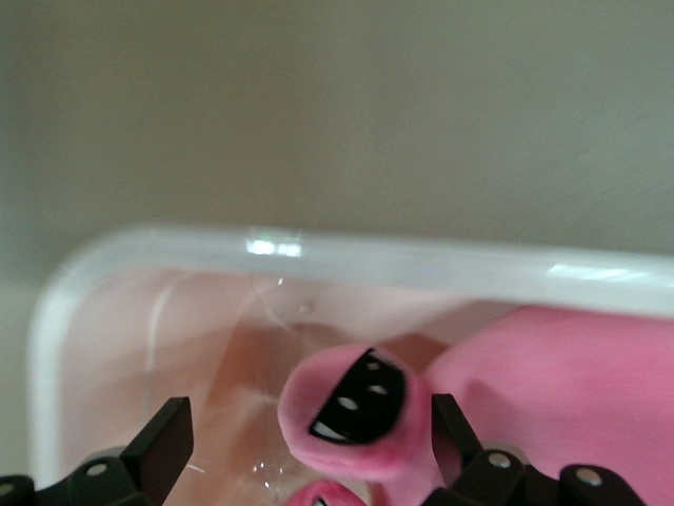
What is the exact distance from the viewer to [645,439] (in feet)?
0.582

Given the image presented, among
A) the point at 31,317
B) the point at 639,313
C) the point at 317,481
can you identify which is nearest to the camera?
the point at 639,313

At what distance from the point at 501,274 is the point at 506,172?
73 millimetres

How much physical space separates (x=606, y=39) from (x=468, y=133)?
0.084m

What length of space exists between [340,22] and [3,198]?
312mm

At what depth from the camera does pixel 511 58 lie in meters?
0.229

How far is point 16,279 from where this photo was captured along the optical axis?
34.5cm

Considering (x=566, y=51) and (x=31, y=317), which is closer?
(x=566, y=51)

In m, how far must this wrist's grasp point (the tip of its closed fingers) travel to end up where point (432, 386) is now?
0.065

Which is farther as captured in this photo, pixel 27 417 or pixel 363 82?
pixel 27 417

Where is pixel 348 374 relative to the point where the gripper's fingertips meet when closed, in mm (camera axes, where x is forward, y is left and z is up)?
(23, -15, 5)

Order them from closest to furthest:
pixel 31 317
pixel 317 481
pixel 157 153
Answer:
pixel 317 481, pixel 157 153, pixel 31 317

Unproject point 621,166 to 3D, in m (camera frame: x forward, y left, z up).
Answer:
(0.221, -0.154, 0.048)

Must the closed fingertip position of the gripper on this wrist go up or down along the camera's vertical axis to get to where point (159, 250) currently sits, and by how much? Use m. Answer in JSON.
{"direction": "up", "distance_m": 0.062}

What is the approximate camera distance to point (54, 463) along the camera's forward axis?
17.9 centimetres

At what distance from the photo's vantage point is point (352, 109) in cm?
25.6

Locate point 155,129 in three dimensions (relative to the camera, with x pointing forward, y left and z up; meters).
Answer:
(0.294, 0.134, 0.091)

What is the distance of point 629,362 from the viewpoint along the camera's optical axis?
178 millimetres

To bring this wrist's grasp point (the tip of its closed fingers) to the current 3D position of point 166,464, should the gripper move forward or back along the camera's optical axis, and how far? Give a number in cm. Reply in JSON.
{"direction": "back", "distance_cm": 3.7}

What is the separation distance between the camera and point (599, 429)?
7.11 inches

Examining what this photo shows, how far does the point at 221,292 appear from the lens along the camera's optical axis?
0.253 m

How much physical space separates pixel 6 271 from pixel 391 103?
0.349 metres

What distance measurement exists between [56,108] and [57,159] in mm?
40

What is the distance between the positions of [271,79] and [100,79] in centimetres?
14.0

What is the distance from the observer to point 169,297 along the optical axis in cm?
21.5

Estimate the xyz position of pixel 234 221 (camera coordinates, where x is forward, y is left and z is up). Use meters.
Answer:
(0.285, 0.073, 0.023)
